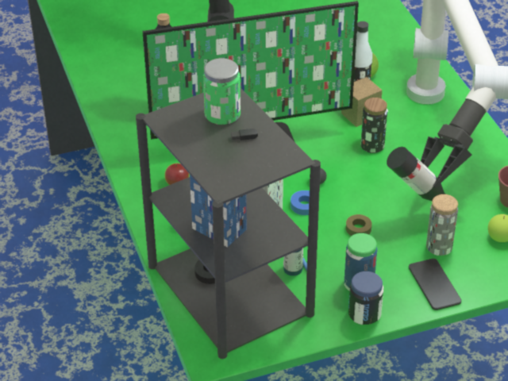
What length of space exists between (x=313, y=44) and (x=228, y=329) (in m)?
0.745

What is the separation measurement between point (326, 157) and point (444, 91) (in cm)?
40.4

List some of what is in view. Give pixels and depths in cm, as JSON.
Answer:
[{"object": "monitor", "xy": [267, 58], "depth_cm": 306.7}, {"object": "jar", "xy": [374, 125], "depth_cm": 317.4}]

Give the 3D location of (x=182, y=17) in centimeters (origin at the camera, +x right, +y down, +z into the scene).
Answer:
(-20.9, -50.5, 370.0)

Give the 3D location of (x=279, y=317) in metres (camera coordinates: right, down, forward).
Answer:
(0.055, 0.283, 2.816)

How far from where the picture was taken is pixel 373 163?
321.4 cm

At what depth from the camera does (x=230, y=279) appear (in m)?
2.604

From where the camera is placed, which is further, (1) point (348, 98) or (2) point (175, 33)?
(1) point (348, 98)

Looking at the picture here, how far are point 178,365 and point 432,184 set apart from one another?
1.092m

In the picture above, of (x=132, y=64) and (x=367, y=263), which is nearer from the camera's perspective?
(x=367, y=263)

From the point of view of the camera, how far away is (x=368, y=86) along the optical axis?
10.831 feet

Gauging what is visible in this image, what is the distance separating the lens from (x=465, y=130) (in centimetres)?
298.3

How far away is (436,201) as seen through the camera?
2893 mm

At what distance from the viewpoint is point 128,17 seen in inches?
145.59

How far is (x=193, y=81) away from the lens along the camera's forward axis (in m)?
3.060

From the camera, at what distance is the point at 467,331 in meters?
3.776

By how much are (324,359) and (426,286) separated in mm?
880

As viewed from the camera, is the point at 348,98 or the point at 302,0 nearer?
the point at 348,98
